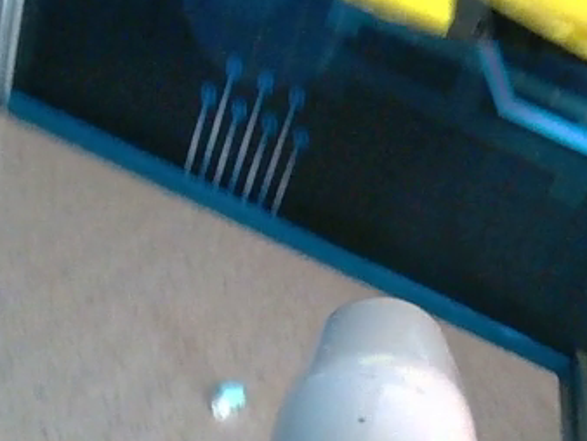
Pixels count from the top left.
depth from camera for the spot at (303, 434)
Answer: Looks like 6.1 cm.
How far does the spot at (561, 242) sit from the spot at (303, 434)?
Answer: I'd say 66.0 cm.
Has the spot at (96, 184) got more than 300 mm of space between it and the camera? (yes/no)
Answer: Yes.
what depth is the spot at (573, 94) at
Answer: The camera is 61.6 cm from the spot at (573, 94).
